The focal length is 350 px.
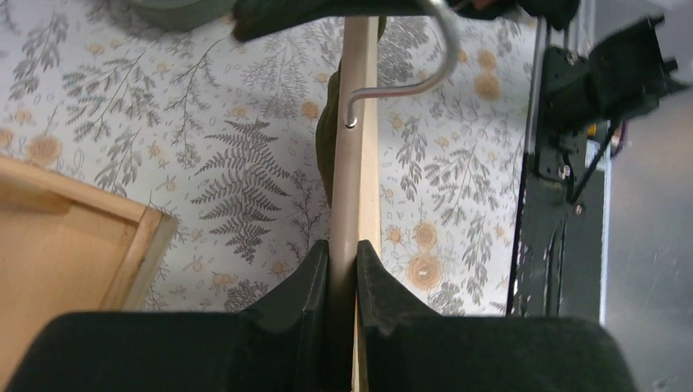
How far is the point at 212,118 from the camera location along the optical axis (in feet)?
1.269

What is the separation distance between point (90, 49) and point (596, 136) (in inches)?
25.06

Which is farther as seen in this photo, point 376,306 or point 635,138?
point 635,138

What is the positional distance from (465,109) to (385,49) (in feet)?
0.423

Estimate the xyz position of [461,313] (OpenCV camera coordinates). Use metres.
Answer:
(0.130, 0.131, 0.401)

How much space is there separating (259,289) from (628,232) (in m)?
0.483

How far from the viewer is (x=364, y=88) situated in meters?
0.134

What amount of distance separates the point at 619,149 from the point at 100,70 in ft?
2.177

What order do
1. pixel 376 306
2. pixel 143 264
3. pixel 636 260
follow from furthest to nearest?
pixel 636 260, pixel 143 264, pixel 376 306

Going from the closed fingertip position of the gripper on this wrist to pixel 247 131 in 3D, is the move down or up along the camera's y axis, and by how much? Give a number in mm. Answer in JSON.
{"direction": "up", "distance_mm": 95}

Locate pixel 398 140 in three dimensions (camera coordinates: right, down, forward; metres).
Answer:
(0.061, -0.071, 0.428)

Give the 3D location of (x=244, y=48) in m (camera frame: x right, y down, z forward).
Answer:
(-0.121, -0.177, 0.410)

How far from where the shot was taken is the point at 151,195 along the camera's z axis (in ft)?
1.176

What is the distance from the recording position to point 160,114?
376mm

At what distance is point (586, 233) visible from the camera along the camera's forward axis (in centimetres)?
45.3

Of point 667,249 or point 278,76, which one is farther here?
point 667,249

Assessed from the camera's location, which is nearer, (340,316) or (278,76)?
(340,316)

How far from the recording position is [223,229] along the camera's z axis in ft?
1.202

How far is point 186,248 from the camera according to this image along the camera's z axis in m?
0.356

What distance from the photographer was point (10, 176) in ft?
0.850

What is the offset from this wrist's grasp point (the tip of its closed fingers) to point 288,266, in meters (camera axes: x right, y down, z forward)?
(-0.060, 0.052, 0.224)

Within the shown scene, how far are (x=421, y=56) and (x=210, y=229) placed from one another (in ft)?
1.103

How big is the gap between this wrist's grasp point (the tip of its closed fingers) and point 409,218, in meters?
0.272

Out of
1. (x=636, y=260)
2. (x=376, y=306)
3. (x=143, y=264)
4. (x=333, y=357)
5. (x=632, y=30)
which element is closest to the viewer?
(x=376, y=306)

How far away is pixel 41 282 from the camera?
320 mm

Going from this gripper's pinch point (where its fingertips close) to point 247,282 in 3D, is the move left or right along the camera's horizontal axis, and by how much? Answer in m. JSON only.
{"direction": "left", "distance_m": 0.101}

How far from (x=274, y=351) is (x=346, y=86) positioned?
0.375 feet
